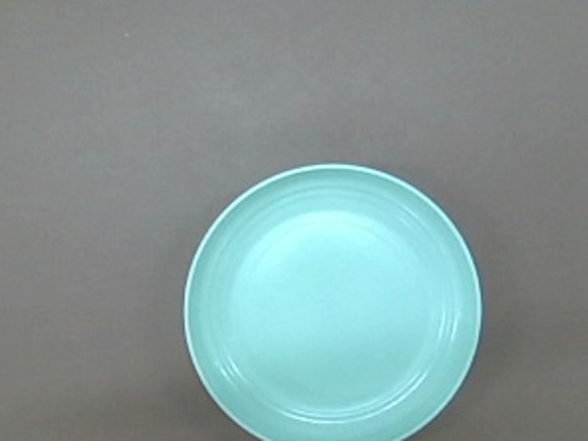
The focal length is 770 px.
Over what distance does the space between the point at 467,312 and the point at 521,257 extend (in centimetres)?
6.1

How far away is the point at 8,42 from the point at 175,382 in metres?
0.263

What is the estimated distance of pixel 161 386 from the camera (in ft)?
1.758

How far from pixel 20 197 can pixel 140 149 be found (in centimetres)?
9.1

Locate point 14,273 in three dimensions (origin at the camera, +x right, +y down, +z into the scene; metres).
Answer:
(-0.198, 0.037, 0.532)

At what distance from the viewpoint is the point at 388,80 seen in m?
0.539

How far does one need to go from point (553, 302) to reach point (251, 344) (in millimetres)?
212

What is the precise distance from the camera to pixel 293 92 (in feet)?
1.761

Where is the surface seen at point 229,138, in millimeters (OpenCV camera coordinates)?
(-45, -56, 536)

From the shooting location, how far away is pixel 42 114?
53.2 cm

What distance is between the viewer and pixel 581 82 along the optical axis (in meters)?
0.542

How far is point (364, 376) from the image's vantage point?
1.747 feet

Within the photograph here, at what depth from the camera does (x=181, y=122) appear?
0.535 m

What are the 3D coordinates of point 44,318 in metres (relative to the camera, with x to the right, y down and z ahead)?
(-0.177, 0.070, 0.533)

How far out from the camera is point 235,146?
0.536 m

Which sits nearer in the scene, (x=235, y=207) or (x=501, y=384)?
(x=235, y=207)

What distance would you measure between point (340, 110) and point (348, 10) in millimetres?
67

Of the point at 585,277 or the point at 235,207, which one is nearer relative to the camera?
the point at 235,207

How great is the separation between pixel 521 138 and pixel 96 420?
0.357 meters

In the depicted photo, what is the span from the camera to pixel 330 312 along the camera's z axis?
53.3 centimetres
